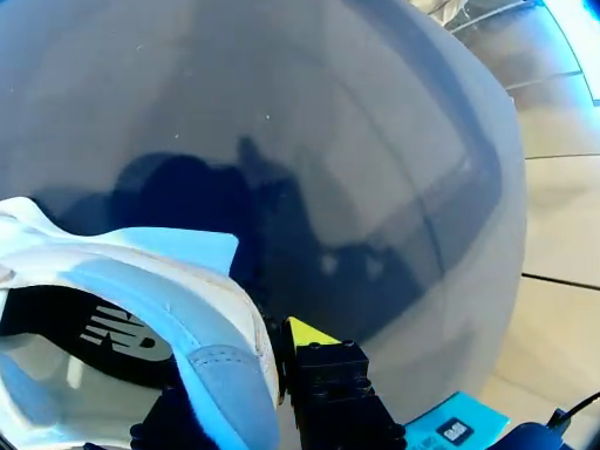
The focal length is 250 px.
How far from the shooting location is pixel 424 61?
23.4 centimetres

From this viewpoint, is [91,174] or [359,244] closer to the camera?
[91,174]

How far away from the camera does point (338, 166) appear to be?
0.185 metres

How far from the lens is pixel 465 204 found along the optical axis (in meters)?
0.262

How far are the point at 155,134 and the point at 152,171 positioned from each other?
2.5 cm

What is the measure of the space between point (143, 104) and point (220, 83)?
5.6cm

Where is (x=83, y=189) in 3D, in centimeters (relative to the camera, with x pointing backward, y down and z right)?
(-11.4, -2.4, -13.9)

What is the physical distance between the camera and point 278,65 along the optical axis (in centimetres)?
16.3

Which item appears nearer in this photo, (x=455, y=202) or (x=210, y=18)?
(x=210, y=18)

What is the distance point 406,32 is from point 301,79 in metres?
0.198

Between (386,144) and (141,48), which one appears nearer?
(141,48)

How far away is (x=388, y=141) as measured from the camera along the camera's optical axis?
20.5cm

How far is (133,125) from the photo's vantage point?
0.413ft

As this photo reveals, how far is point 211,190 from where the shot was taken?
0.149 meters

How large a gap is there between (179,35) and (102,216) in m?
0.146

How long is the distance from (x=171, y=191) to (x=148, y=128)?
47mm

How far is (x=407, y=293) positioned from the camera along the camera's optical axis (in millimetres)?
222

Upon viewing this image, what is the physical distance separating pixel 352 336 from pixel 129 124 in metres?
0.239

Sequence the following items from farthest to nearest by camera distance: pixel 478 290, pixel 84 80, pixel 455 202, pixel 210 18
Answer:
pixel 478 290 > pixel 455 202 > pixel 210 18 > pixel 84 80

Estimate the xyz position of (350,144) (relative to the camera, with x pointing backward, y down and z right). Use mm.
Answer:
(-189, -64, 42)

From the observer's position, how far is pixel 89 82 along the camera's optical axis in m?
0.107

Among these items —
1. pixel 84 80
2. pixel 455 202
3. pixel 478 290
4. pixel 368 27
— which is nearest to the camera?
pixel 84 80

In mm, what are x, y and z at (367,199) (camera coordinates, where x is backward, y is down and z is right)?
(-197, -20, 55)
